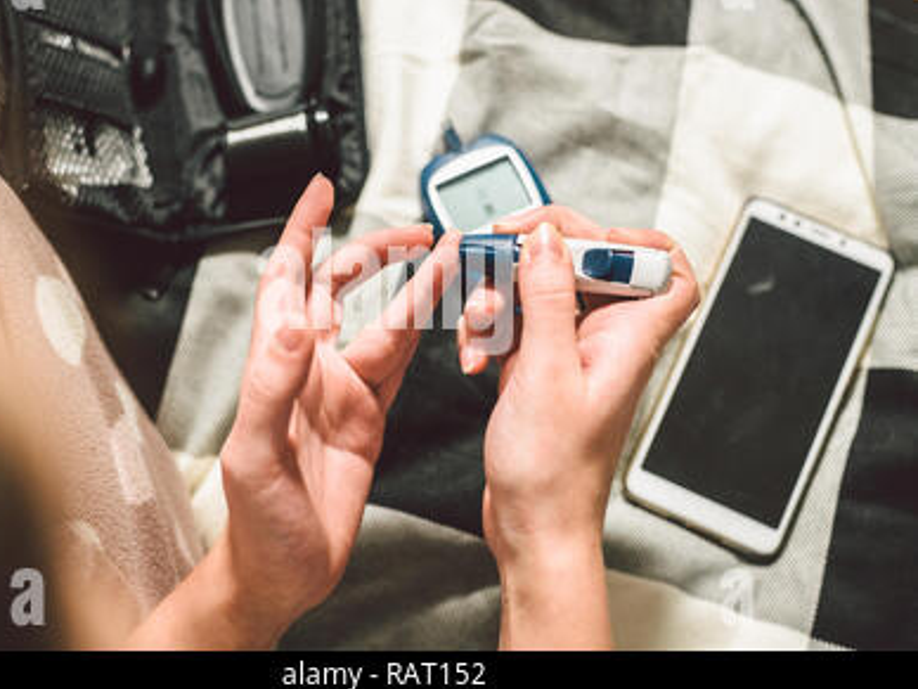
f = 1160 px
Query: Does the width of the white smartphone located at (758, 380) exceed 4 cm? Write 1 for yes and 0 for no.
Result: 1
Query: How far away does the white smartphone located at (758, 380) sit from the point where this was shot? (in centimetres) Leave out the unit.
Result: 51.0
